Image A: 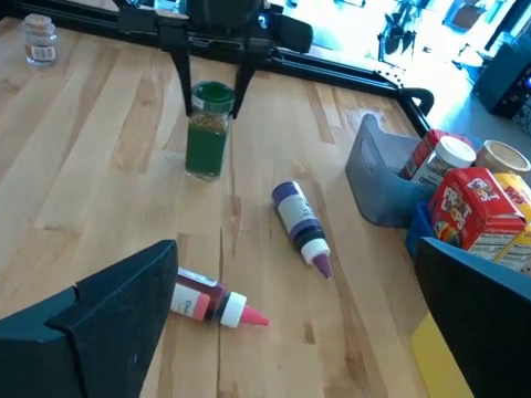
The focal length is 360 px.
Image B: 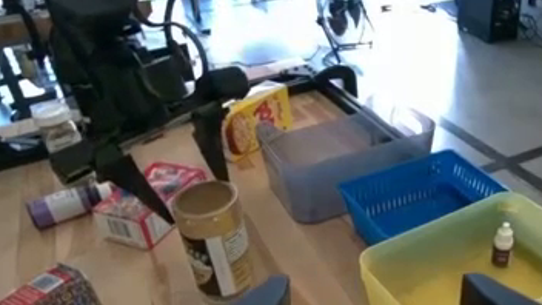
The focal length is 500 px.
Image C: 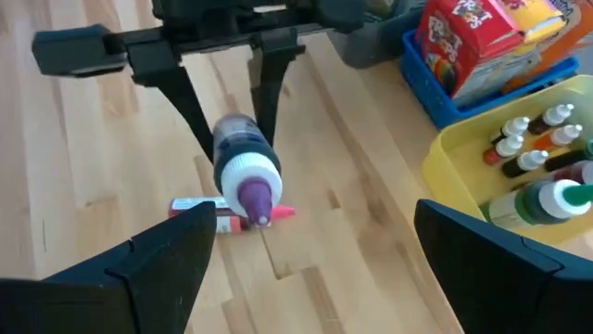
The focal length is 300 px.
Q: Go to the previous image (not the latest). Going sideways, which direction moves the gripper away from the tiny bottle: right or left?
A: Left.
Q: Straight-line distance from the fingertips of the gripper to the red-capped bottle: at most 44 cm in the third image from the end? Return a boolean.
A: True
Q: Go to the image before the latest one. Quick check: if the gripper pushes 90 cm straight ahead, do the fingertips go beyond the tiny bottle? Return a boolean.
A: True
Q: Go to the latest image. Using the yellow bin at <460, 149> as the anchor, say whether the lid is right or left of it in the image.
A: Right.
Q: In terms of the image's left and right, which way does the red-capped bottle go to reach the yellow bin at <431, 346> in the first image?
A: Right.
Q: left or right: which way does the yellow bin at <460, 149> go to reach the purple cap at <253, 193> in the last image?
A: Left.
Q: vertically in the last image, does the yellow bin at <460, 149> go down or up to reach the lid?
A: Down.
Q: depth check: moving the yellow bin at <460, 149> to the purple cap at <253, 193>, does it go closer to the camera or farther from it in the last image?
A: Closer.
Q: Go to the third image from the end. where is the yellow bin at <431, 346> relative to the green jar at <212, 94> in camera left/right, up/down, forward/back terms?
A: 20.1 cm right; 23.7 cm down; 5.5 cm back.
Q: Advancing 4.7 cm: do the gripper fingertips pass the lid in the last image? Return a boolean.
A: False
